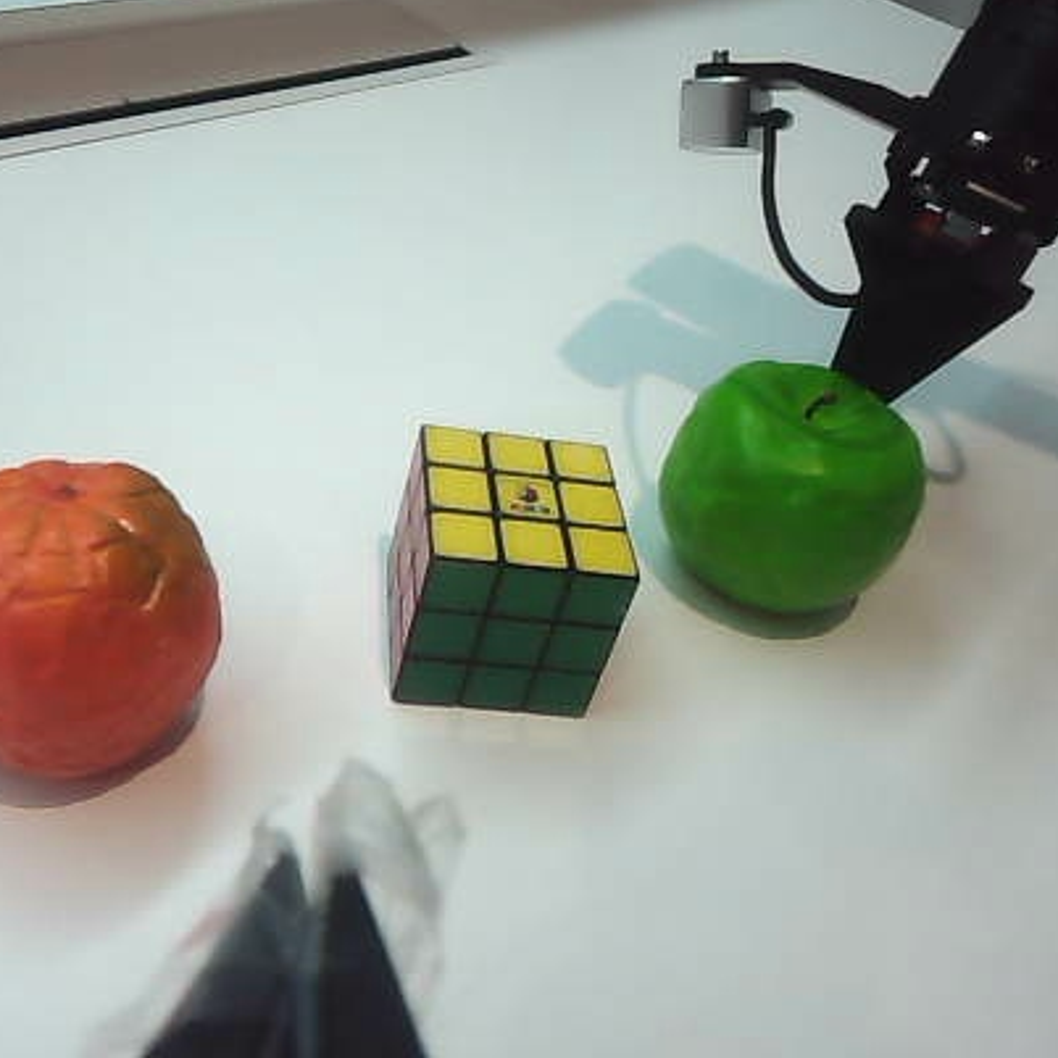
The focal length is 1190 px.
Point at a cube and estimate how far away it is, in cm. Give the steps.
Position in the image: (511, 582)
Edge pixels: (497, 708), (529, 439)
Size in the image = sqrt((529 - 497)^2 + (708 - 439)^2) = 271 px
Actual size: about 7.8 cm
Distance = focal length * actual size / size in the image = 1190 * 7.8 / 271 = 34.3 cm
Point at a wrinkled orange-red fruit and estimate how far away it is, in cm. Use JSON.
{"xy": [61, 609], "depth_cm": 26.0}
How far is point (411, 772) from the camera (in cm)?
32.1
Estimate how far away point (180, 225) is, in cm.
52.4
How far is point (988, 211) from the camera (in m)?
0.369
